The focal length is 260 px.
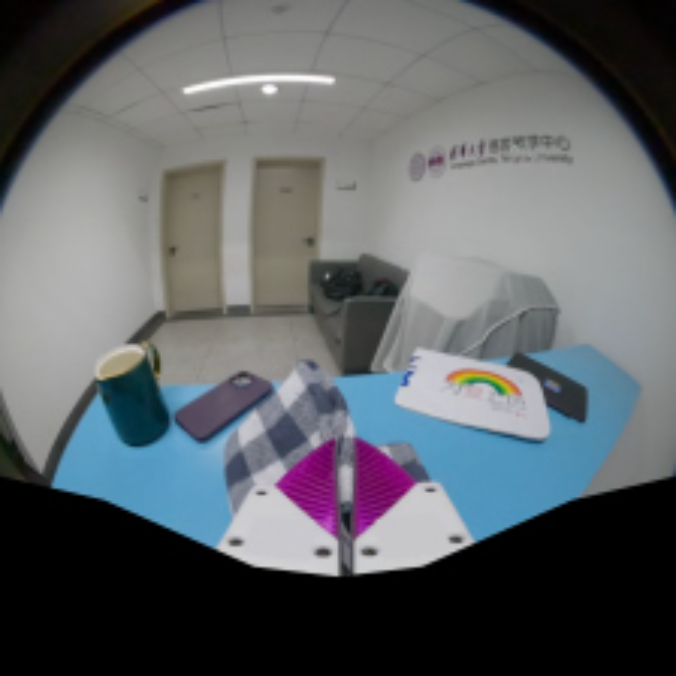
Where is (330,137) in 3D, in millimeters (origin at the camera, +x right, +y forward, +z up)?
(-110, 2839, 2734)

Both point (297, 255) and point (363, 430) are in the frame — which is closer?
point (363, 430)

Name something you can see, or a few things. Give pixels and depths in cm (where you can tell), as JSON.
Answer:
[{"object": "purple phone", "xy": [221, 405], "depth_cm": 36.6}, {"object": "rainbow drawing", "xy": [478, 378], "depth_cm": 47.2}, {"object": "blue table", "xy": [152, 478], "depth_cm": 22.7}, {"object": "dark green mug", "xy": [131, 393], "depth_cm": 25.1}, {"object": "grey-and-white checked towel", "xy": [279, 427]}, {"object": "grey sofa", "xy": [360, 306], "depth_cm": 174.1}]

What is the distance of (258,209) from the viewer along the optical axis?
10.285 feet

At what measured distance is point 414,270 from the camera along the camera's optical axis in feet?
4.070

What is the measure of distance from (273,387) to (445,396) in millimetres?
296

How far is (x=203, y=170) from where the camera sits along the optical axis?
2710 millimetres

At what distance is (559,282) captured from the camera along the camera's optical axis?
0.926 metres

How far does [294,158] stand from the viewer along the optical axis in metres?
2.871

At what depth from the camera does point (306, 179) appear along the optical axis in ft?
10.271

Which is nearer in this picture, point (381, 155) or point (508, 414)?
point (508, 414)

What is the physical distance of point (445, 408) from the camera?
1.304 feet

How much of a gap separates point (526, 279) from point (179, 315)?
3938 mm

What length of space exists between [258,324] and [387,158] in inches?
102.99

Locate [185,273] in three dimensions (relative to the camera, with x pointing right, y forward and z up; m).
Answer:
(-2.161, 3.208, 0.907)

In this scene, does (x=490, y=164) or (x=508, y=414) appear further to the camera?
(x=490, y=164)

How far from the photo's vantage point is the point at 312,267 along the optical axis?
3265 millimetres

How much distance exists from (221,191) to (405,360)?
319.5 centimetres
